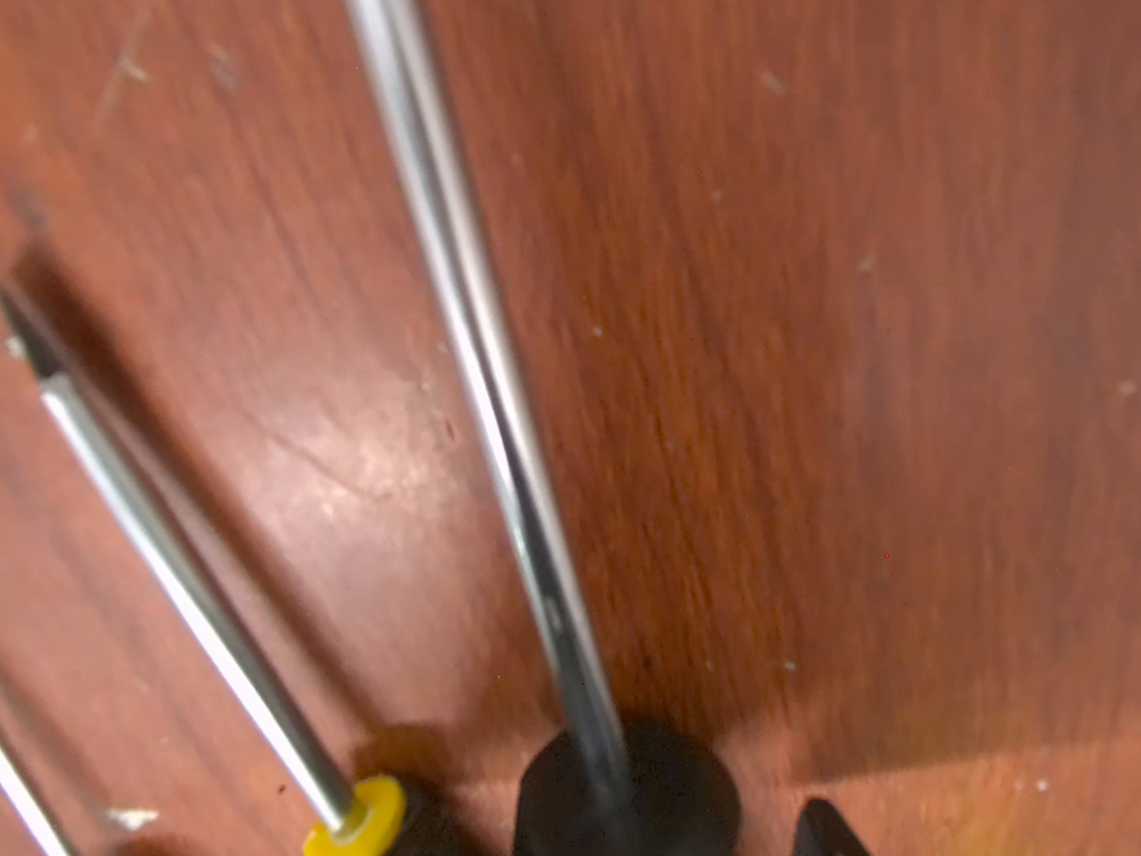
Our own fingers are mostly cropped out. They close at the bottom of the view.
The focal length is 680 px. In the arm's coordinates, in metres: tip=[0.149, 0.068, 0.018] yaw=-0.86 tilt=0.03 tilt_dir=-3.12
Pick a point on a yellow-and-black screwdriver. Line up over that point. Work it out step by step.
Yellow-and-black screwdriver: pixel (352, 844)
Where the gripper would land: (622, 780)
Error right in the image ≈ -0.036 m
Error up in the image ≈ 0.002 m
Image right, in the arm's axes = (cos(yaw), sin(yaw)) = (cos(-0.86), sin(-0.86)) = (0.652, -0.758)
Image up, in the arm's axes = (-sin(yaw), cos(yaw)) = (0.758, 0.652)
Move = error right × image right + error up × image up = -0.036 × (0.652, -0.758) + 0.002 × (0.758, 0.652) = (-0.022, 0.029) m
New position = tip + move = (0.149, 0.068) + (-0.022, 0.029) = (0.127, 0.097) m
Distance to move = √((-0.022)² + 0.029²) = 0.036 m
Lined up before the move (within 0.02 m)? 0.036 ≥ 0.02, so no
